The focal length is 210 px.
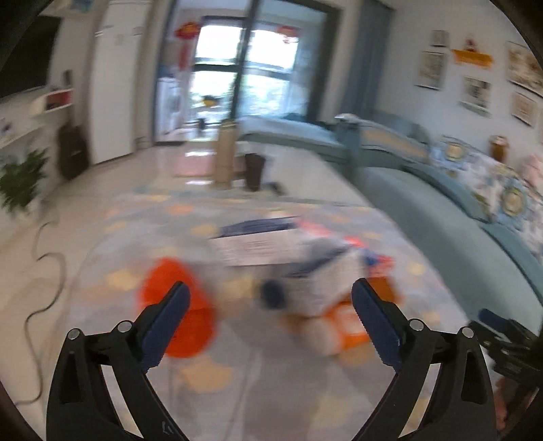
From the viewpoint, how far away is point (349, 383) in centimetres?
18.9

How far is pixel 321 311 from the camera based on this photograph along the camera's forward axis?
0.756ft

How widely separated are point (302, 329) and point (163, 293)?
176 mm

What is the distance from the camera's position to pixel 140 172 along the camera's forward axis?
1.46 metres

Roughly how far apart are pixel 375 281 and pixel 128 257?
0.41 meters

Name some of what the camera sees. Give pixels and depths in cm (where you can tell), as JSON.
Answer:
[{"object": "long blue-grey sofa", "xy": [458, 217]}, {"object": "white printed wrapper", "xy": [261, 249], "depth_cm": 27.3}, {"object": "orange crumpled bag", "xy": [197, 324], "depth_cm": 19.6}, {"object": "black cable", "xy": [60, 285]}]

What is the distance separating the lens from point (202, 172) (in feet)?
1.97

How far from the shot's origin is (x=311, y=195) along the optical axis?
24.19 inches

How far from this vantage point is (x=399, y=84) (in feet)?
5.32

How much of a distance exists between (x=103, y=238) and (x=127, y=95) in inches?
75.85

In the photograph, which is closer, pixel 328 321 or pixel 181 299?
pixel 181 299

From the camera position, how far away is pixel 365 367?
209mm

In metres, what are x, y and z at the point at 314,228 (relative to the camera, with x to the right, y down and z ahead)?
(0.079, 0.007, 0.383)

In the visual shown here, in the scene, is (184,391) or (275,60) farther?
(275,60)

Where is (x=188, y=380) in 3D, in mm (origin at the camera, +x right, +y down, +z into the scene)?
(-91, 169, 167)

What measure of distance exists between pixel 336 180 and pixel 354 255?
1.780ft

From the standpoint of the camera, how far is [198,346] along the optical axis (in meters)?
0.19

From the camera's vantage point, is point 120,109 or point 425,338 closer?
point 425,338
